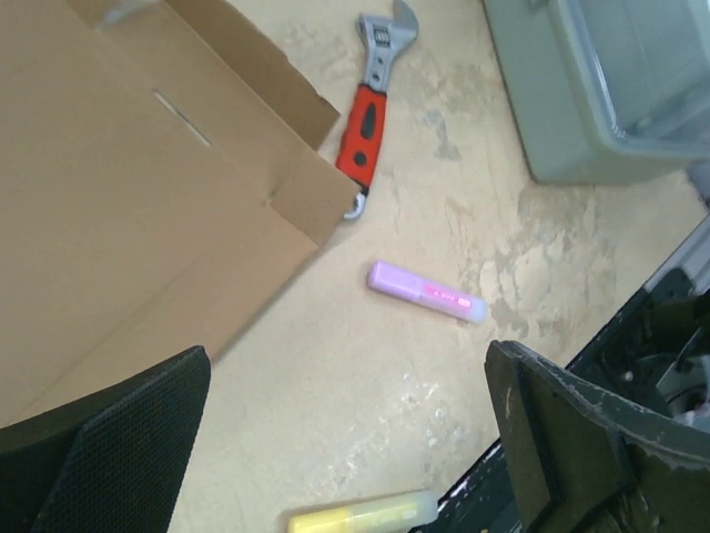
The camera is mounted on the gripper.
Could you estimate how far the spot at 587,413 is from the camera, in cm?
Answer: 9.0 cm.
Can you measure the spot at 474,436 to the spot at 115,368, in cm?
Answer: 28.7 cm.
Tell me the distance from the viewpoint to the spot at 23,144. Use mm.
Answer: 334 mm.
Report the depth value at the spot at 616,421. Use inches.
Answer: 3.4 in.
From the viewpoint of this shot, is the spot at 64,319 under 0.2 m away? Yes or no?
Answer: No.
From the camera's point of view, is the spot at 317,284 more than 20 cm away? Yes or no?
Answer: Yes.
